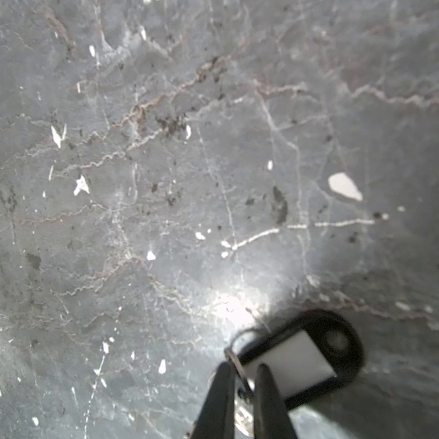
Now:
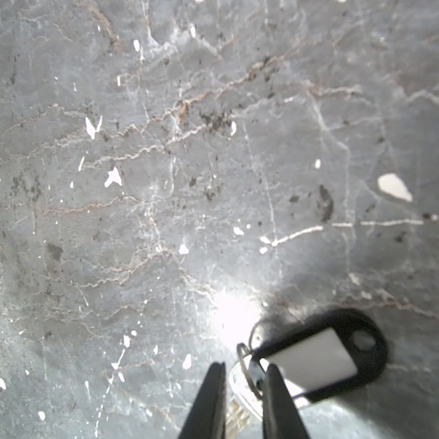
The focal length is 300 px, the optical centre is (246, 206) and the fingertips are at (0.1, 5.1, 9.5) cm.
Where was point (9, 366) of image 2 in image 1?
[3, 373]
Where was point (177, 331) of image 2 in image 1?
[151, 337]
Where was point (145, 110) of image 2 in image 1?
[105, 116]
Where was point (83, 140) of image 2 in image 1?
[51, 149]
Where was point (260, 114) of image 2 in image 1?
[212, 116]
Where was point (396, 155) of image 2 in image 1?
[344, 153]
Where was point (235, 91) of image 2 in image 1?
[187, 94]
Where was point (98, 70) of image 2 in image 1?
[59, 77]
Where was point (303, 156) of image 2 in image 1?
[255, 157]
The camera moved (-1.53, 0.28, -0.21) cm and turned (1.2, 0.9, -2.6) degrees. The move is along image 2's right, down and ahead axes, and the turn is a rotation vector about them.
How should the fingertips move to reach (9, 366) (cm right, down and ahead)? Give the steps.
Match in image 1: (3, 373)
Lens distortion: small
Corrected for the turn = (3, 373) rotated by (-1.2, -0.9, 2.6) degrees = (-16, 372)
Parallax in x = -16 - 9 = -25 px
Pixels from centre = -16 - 246 = -262 px
Depth = (focal length * move right - pixels from centre * move ahead) / parallax = (300 * (-1.53) - (-262) * (-0.21)) / (-25) = (-459 - 55.02) / (-25) = -514.02 / (-25) = 20.6 cm
Right of the camera: about -16.3 cm
Down from the camera: about 10.3 cm
From the fingertips = (right, down, depth) - fingertips = (-16.3, 10.3, 20.6) - (0.1, 5.1, 9.5) = (-16.4, 5.2, 11.1) cm
Is that point where the fingertips would close? no
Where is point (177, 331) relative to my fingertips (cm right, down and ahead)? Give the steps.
Match in image 1: (151, 337)
Lens distortion: small
Corrected for the turn = (151, 337) rotated by (-1.2, -0.9, 2.6) degrees = (139, 341)
Parallax in x = 139 - 177 = -38 px
Pixels from centre = 139 - 246 = -107 px
Depth = (focal length * move right - pixels from centre * move ahead) / parallax = (300 * (-1.53) - (-107) * (-0.21)) / (-38) = (-459 - 22.47) / (-38) = -481.47 / (-38) = 12.7 cm
Right of the camera: about -2.9 cm
Down from the camera: about 5.0 cm
From the fingertips = (right, down, depth) - fingertips = (-2.9, 5.0, 12.7) - (0.1, 5.1, 9.5) = (-3.0, -0.1, 3.2) cm
Is that point where the fingertips would close? no
